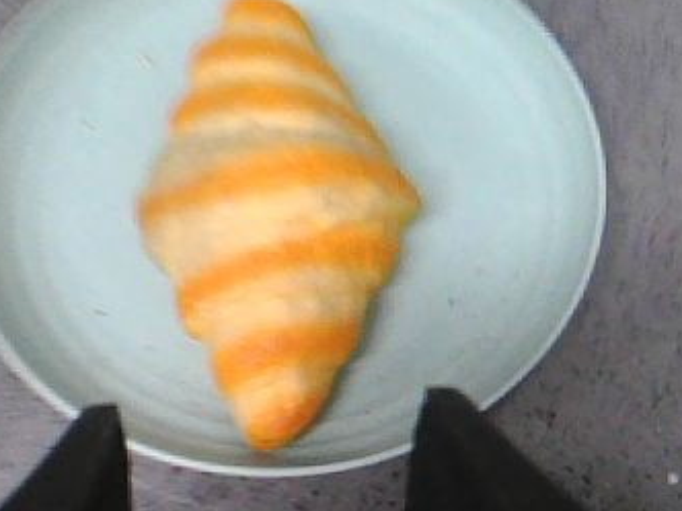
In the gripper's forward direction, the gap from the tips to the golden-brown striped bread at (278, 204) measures 0.172 m.
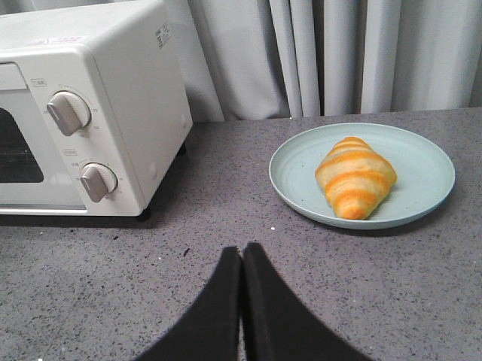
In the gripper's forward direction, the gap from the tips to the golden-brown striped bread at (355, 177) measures 0.253 m.
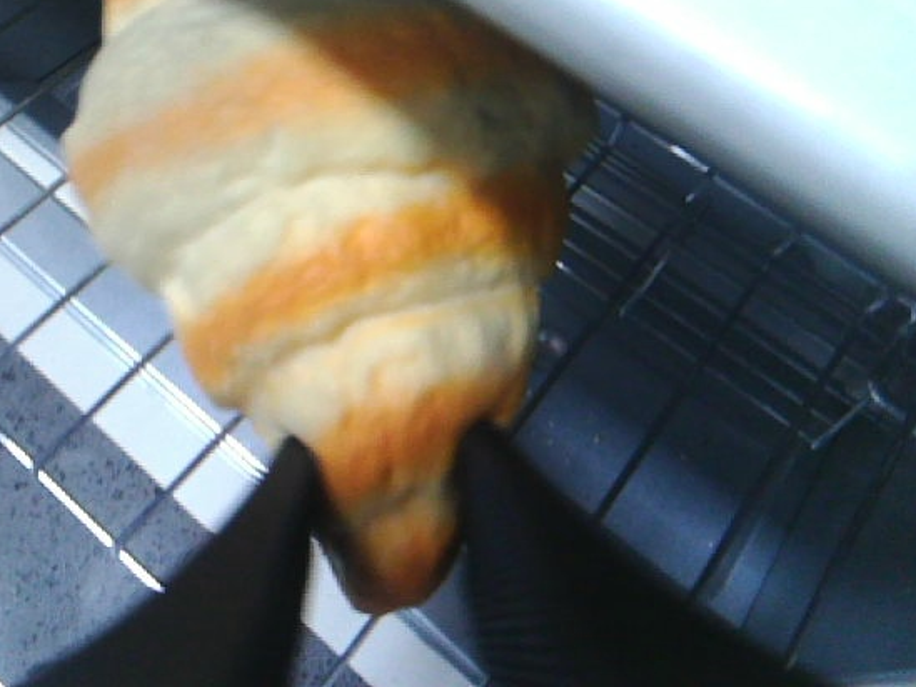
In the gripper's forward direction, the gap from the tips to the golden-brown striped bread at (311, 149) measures 0.014 m.
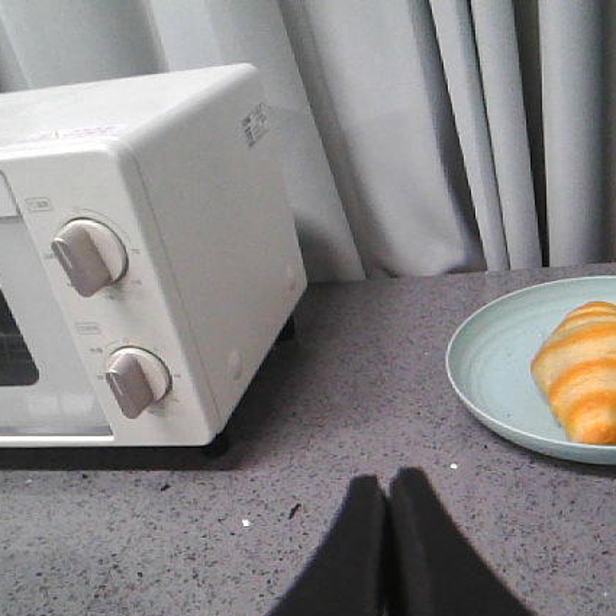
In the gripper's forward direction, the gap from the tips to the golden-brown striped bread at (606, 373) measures 0.262 m.
